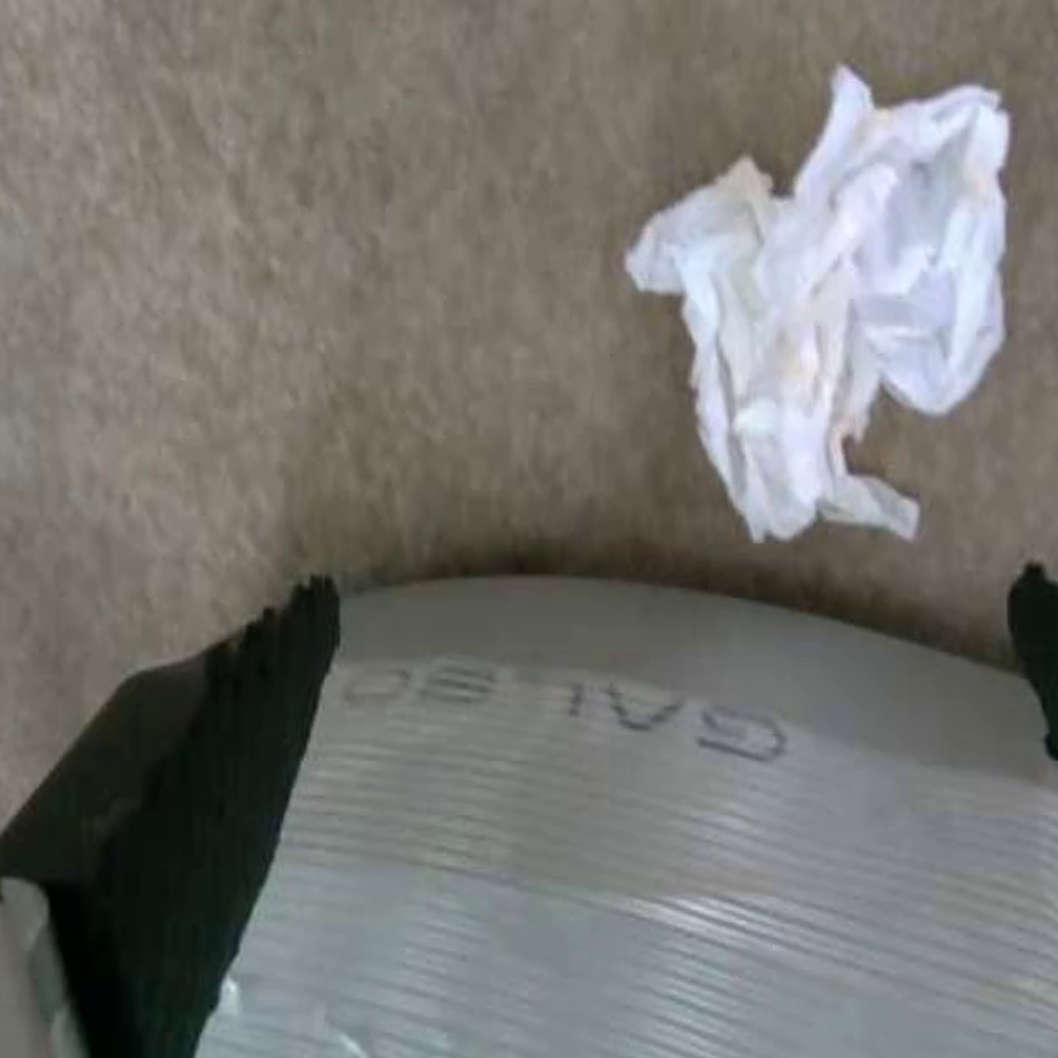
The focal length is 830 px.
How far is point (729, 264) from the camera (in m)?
0.21
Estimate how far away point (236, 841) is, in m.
0.09
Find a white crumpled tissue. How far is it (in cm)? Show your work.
Pixel: (832, 374)
Edges: (682, 300), (1004, 309)
Span in the image = √((1004 − 682)² + (309 − 300)²) = 322 px
Real span ≈ 8.2 cm
Distance from the camera = focal length × real span / span in the image = 830 × 8.2 / 322 = 21.1 cm
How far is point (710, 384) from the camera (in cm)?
22.2
